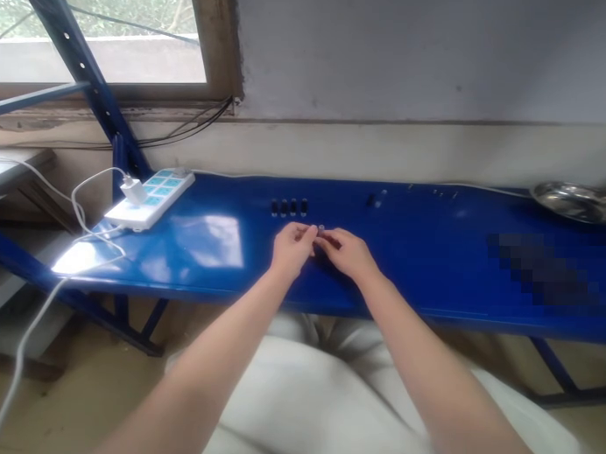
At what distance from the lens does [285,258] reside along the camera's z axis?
0.401 meters

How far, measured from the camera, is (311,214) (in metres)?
0.640

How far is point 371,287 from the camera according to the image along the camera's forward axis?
403 millimetres

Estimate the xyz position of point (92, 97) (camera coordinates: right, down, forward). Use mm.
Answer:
(-430, -349, 464)

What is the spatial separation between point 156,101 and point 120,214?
344mm

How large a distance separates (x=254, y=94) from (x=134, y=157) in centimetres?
36.2

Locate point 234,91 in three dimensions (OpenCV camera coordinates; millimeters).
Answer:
(-139, -365, 504)

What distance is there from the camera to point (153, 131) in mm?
561

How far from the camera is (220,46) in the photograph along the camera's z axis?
0.429m

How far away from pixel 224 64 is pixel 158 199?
0.379 metres

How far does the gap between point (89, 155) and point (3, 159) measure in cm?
19.5

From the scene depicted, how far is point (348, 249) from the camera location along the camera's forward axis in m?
0.433

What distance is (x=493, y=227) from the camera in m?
0.621

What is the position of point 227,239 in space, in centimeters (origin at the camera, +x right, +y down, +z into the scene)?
(-49.2, 10.4, 174.6)

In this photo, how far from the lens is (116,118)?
521 mm

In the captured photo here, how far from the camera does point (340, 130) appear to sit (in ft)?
1.902

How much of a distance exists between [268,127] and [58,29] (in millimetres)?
430
